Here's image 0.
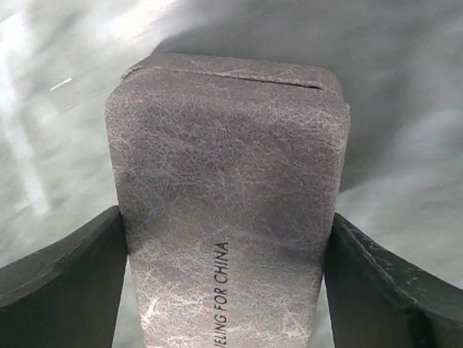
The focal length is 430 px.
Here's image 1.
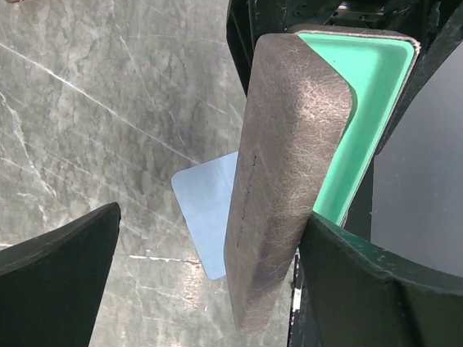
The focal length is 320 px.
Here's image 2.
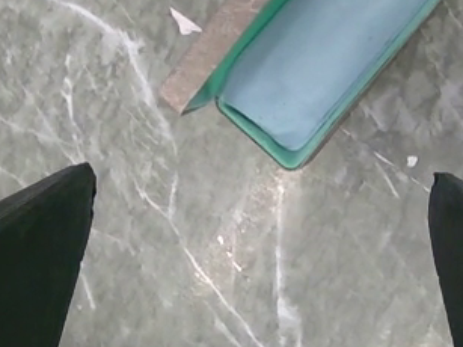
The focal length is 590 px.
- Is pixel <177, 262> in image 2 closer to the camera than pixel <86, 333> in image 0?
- no
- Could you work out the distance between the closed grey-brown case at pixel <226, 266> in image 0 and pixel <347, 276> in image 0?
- 0.040 m
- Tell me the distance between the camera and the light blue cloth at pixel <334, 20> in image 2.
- 0.331 m
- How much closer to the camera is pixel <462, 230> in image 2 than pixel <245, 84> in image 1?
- 0.080 m
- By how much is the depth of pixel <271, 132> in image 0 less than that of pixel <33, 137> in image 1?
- 0.232 m
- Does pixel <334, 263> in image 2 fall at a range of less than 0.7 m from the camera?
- yes
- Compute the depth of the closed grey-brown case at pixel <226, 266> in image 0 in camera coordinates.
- 0.134 m
